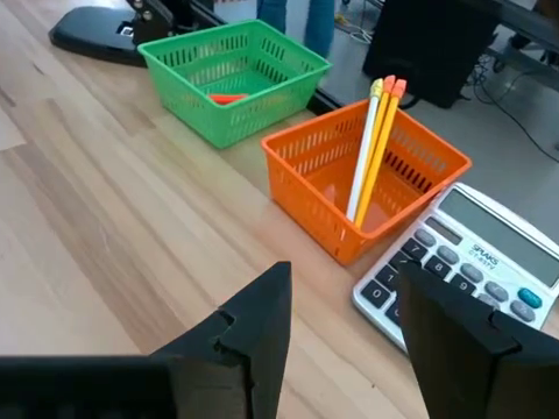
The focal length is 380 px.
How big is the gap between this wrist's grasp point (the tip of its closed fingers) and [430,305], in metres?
0.031

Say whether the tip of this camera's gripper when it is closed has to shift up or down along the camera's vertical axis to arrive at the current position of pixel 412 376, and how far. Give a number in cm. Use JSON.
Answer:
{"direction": "down", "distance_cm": 9.1}

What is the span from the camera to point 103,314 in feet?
0.783

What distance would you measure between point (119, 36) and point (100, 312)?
0.322 m

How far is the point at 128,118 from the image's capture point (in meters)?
0.365

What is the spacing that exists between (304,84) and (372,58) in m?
1.943

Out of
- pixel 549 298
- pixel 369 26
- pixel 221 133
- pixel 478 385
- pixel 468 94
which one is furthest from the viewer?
pixel 369 26

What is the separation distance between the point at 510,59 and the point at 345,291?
2660 millimetres

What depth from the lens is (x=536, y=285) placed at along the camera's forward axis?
0.268 m

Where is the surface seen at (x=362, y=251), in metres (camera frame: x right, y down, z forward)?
(0.064, 0.033, 0.285)

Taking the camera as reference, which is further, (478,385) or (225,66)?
(225,66)

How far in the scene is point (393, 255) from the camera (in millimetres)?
281

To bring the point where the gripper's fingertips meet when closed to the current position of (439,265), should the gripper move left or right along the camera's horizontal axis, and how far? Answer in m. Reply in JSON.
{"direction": "right", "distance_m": 0.100}

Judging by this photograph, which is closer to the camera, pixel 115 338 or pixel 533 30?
pixel 115 338

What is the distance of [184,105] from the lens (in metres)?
0.348

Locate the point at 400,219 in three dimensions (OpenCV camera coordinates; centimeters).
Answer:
(8.3, 0.7, 25.3)

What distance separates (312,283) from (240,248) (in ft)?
0.196

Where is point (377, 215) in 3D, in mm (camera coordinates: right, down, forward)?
(87, 6, 327)

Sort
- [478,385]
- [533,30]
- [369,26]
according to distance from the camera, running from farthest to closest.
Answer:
[369,26], [533,30], [478,385]

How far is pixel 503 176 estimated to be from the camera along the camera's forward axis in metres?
1.848

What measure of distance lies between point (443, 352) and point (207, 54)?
0.389 metres

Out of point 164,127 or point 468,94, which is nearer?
point 164,127

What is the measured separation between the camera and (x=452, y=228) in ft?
0.969

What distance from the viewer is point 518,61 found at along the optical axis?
2263mm

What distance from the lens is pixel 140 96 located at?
39.1cm

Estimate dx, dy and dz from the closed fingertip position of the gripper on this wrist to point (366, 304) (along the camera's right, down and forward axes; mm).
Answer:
(40, 47, 149)

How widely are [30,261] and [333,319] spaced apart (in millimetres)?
201
